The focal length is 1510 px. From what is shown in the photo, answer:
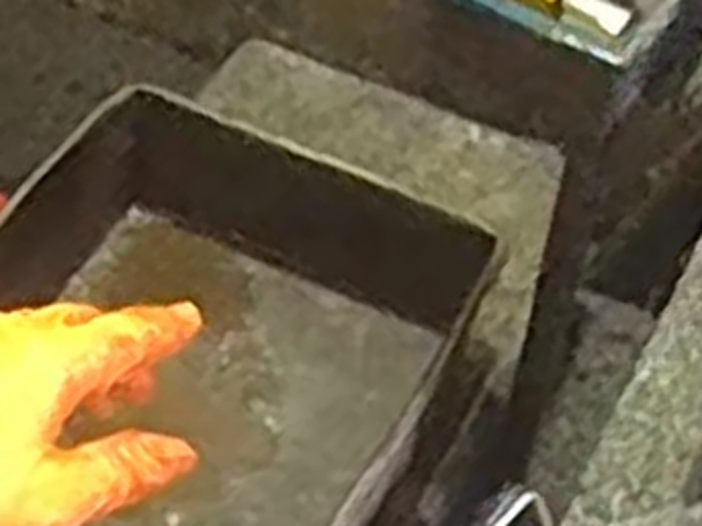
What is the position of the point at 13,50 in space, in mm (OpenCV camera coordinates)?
(-462, -292, 2032)

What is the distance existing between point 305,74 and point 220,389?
0.307 metres

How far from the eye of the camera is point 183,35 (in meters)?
1.940

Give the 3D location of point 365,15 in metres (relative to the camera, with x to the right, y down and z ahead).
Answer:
(0.016, -0.298, 1.827)

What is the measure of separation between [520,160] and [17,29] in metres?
1.083

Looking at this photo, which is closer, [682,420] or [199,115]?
[682,420]

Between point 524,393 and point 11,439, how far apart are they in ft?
1.738

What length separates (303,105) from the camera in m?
1.158

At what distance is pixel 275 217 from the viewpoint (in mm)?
1057

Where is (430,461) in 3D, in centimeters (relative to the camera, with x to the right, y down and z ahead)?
(4.9, 12.3, 94.5)

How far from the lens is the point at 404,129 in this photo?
3.791ft

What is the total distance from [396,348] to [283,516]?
0.169 m

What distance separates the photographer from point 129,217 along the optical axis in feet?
3.468

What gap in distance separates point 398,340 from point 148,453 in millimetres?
497

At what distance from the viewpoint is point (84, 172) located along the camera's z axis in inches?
40.96

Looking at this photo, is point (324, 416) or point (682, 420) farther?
point (324, 416)

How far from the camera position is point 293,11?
1854 millimetres

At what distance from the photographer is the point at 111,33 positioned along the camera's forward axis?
2.002m

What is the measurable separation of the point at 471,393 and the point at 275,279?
173 mm

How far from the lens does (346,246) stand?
41.61 inches
